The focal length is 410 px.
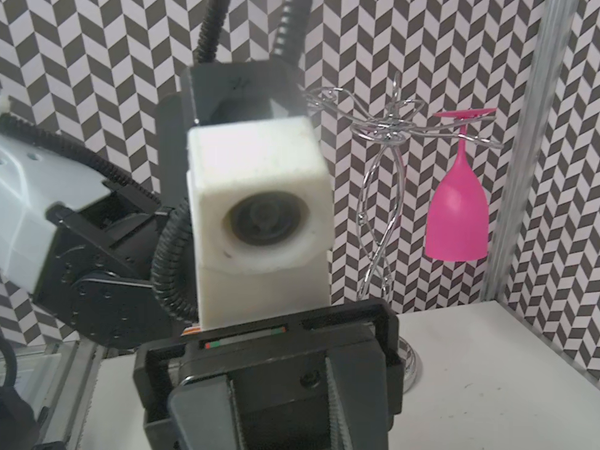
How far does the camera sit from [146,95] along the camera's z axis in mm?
588

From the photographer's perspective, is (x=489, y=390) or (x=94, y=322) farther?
(x=489, y=390)

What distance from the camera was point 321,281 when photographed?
0.485 feet

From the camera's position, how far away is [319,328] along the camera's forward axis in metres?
0.154

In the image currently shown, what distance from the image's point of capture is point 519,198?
74.2 cm

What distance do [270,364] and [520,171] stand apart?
27.91 inches

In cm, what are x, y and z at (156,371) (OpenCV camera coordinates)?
(-5.3, 5.1, 14.6)

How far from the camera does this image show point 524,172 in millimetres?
718

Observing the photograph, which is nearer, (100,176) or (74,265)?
(74,265)

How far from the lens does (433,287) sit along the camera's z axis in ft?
2.572

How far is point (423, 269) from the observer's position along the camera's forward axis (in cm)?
76.8

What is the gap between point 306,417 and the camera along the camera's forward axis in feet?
0.494

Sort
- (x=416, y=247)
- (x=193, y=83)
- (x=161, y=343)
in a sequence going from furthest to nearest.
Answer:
1. (x=416, y=247)
2. (x=161, y=343)
3. (x=193, y=83)

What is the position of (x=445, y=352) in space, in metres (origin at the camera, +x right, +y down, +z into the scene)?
(0.249, 0.205, 0.679)

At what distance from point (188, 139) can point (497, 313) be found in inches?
32.20

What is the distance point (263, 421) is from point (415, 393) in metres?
0.498

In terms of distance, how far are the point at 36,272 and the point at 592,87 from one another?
2.324 ft

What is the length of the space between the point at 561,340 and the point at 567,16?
1.507 ft

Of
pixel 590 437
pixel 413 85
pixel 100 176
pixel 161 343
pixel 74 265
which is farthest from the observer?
pixel 413 85

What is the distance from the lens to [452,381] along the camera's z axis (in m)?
0.606

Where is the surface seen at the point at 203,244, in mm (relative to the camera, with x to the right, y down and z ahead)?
(-24, 5, 107)

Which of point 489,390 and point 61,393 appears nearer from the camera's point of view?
point 61,393

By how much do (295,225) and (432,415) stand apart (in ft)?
1.718
